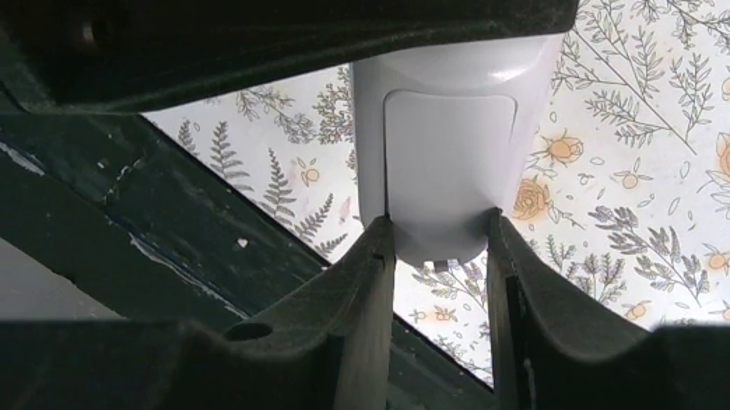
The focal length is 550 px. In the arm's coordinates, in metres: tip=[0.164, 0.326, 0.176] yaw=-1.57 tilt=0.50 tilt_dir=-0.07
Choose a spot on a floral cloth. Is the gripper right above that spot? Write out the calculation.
Floral cloth: pixel (706, 182)
Going straight down, the gripper lands at: (442, 227)
Error right in the picture ≈ 0.165 m
Error up in the picture ≈ -0.062 m (as if seen from straight overhead; perspective puts the point's pixel above the landing spot)
Picture right, in the arm's axes = (cos(yaw), sin(yaw)) = (cos(-1.57), sin(-1.57)) = (0.001, -1.000)
Picture up, in the arm's axes = (-sin(yaw), cos(yaw)) = (1.000, 0.001)
Move = error right × picture right + error up × picture up = 0.165 × (0.001, -1.000) + (-0.062) × (1.000, 0.001) = (-0.062, -0.165) m
New position = tip + move = (0.164, 0.326) + (-0.062, -0.165) = (0.102, 0.161) m
Length of the move = √((-0.062)² + (-0.165)²) = 0.176 m
Lined up (within 0.02 m)? 0.176 ≥ 0.02, so no
